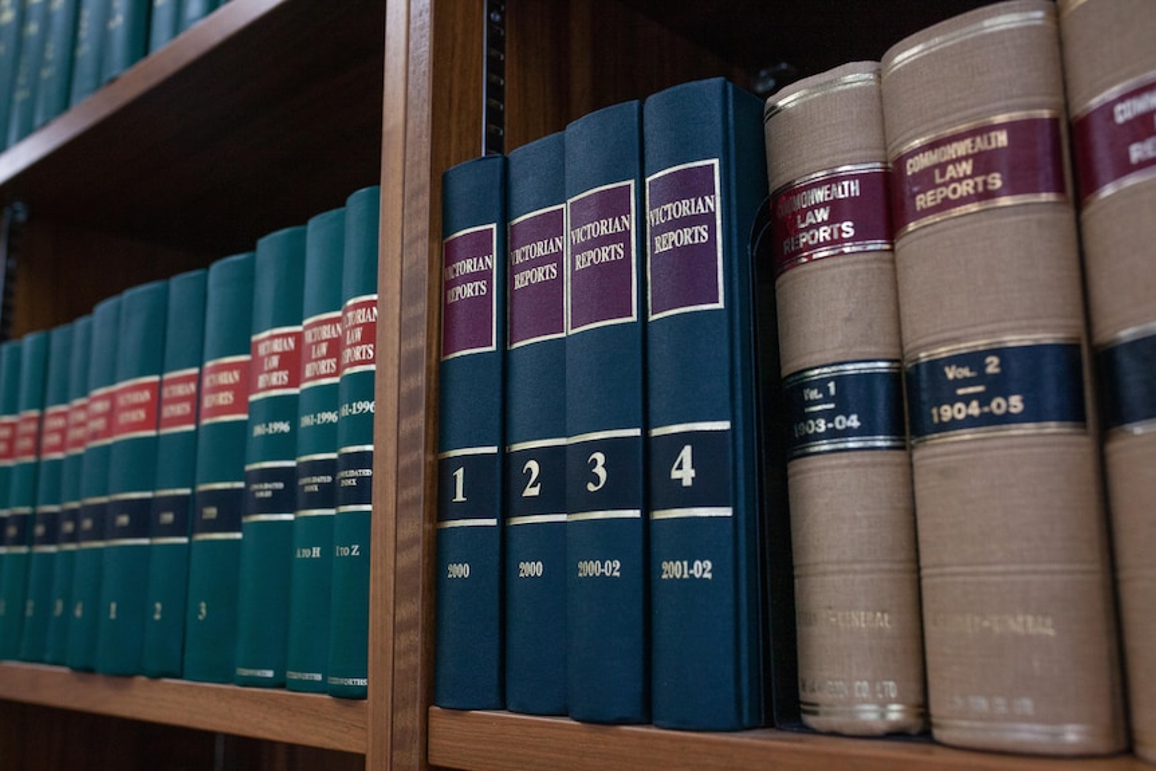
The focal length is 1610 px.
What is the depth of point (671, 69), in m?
0.858
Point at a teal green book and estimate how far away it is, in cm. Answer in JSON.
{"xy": [354, 448], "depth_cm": 75.3}
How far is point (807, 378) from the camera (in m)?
0.620
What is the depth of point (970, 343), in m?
0.569
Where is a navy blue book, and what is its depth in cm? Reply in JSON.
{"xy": [702, 405], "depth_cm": 62.2}
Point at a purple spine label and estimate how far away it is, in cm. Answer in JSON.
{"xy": [684, 239], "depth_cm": 63.7}
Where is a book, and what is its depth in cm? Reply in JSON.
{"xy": [845, 405], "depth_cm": 60.7}
